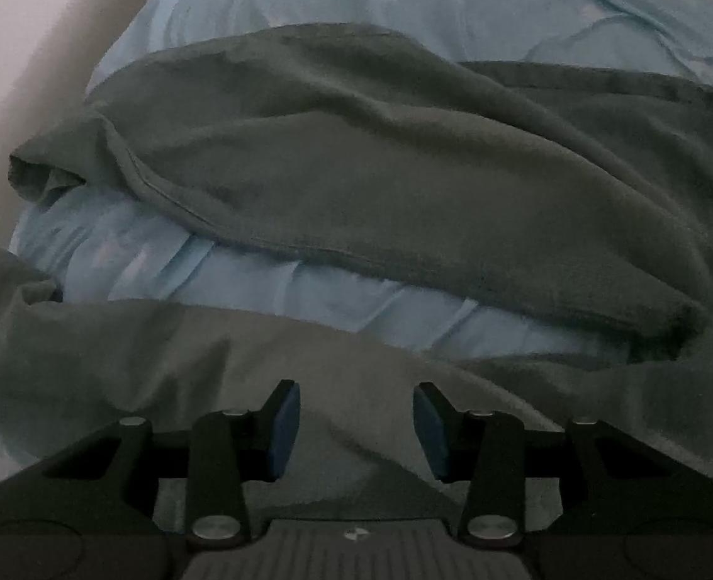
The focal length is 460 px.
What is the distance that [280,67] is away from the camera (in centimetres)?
37.1

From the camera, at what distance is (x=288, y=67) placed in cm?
36.9

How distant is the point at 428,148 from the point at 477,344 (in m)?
0.15

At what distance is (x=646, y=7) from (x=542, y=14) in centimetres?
12.5

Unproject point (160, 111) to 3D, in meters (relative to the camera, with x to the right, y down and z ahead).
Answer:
(-0.171, -0.155, 0.362)

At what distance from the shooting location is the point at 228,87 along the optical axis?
36.6cm

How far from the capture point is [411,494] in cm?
25.8

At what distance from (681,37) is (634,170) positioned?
8.04 inches

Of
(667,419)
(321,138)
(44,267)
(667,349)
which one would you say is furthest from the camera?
(44,267)

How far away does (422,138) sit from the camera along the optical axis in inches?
13.23

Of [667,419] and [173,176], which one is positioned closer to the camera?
[667,419]

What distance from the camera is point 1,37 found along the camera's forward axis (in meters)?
0.63

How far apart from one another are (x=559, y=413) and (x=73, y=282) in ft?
1.38

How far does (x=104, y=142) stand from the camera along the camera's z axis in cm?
36.2

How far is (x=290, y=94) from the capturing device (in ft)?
1.17

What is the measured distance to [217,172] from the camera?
0.35 m

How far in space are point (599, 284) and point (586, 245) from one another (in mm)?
28

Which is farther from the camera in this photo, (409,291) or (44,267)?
(44,267)

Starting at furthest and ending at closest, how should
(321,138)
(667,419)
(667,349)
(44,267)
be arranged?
(44,267) > (321,138) > (667,349) > (667,419)

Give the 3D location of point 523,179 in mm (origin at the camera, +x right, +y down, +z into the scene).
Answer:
(118, -77, 308)

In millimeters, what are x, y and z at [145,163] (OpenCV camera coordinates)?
(-183, -109, 366)

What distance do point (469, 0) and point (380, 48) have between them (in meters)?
0.13

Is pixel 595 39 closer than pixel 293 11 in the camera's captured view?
Yes
